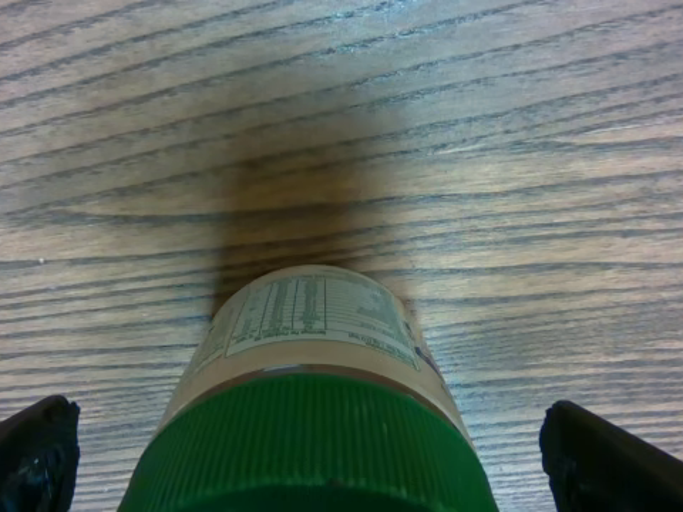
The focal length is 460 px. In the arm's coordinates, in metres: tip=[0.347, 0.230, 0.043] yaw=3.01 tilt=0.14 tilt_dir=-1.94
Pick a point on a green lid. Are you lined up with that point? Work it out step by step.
Green lid: at (305, 441)
Going straight down, the gripper lands at: (316, 323)
Gap right in the image ≈ -0.003 m
Gap up in the image ≈ 0.017 m (measured in the arm's xy plane; from this camera angle, the point appears below the landing spot)
Image right, in the arm's axes = (cos(yaw), sin(yaw)) = (cos(3.01), sin(3.01)) = (-0.991, 0.131)
Image up, in the arm's axes = (-sin(yaw), cos(yaw)) = (-0.131, -0.991)
Move = gap right × image right + gap up × image up = -0.003 × (-0.991, 0.131) + 0.017 × (-0.131, -0.991) = (0.001, -0.017) m
Target = tip + move = (0.347, 0.230) + (0.001, -0.017) = (0.348, 0.213) m
Distance to move = √(0.001² + (-0.017)²) = 0.017 m
Lined up (within 0.02 m)? 0.017 < 0.02, so yes
